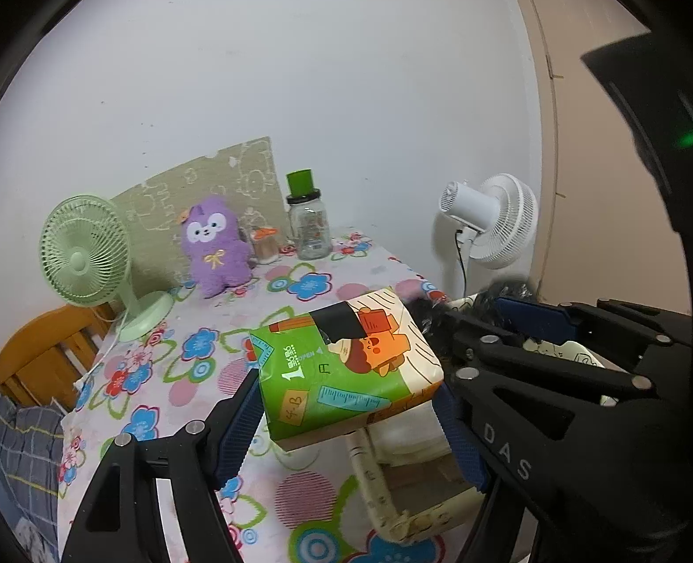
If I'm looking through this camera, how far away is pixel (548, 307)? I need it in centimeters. 10.6 centimeters
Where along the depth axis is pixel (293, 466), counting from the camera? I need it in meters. 0.210 meters
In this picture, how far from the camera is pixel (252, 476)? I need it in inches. 7.9 inches
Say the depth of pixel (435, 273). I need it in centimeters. 93.0 centimeters
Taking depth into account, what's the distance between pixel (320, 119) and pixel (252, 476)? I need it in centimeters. 69.5 centimeters
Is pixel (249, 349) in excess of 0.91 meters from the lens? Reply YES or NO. NO
